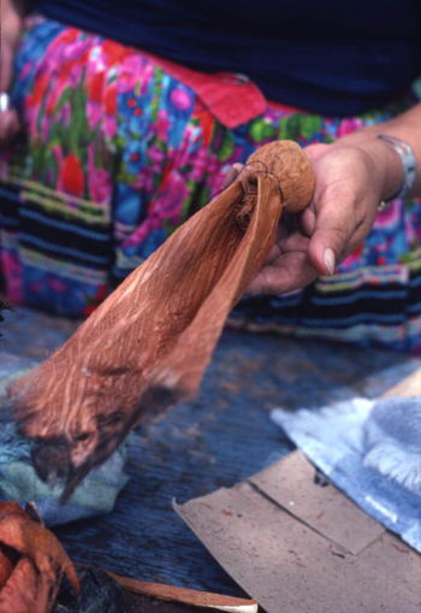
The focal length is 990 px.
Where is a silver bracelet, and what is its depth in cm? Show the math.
Position in the image: (405, 165)
Edge pixels: (398, 139), (404, 196)
Size in pixels = √((404 − 398)² + (196 − 139)²) = 57 px
Actual size ≈ 5.5 cm
Depth = focal length × actual size / size in pixels = 990 × 5.5 / 57 = 95.5 cm
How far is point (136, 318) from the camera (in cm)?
69.3
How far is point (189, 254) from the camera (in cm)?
71.4
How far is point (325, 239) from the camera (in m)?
0.765
